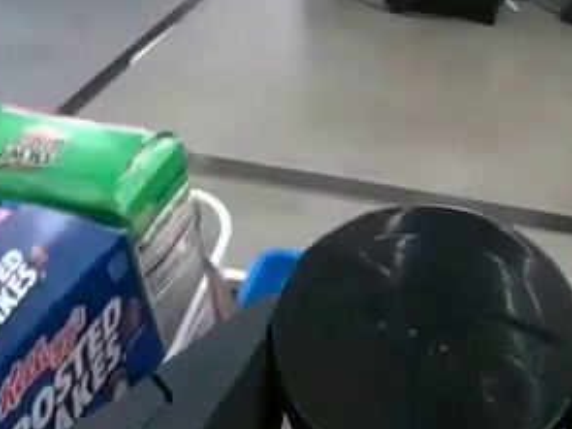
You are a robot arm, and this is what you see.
Input: Give me the range from the camera to the dark-capped bottle at (429, 383). Answer in a sentence.
Output: From the viewpoint of this photo, the dark-capped bottle at (429, 383) is 8.0 cm away.
Input: What's the camera's distance to pixel (187, 214)? Tell me briefly.
Output: Pixel (187, 214) has a depth from the camera of 22.4 cm.
Input: Pick the nearer of pixel (173, 103) and pixel (301, 268). Answer in a sentence.
Output: When pixel (173, 103) and pixel (301, 268) are compared by distance to the camera, the closer is pixel (301, 268).
